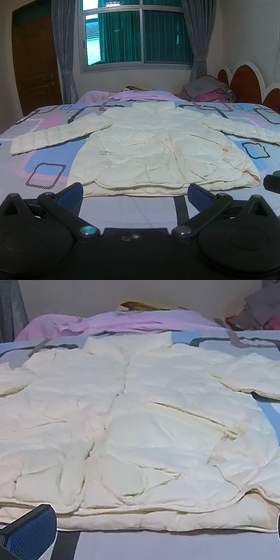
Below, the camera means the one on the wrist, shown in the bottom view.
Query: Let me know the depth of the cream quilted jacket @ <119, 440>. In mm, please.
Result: 465 millimetres
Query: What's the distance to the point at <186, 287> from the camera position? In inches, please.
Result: 89.0 inches
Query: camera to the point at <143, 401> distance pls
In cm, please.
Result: 56.8 centimetres
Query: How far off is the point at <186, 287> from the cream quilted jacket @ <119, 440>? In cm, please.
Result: 207.2 centimetres
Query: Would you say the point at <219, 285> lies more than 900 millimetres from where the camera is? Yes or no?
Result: yes
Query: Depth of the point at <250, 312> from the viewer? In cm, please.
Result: 198.0 centimetres
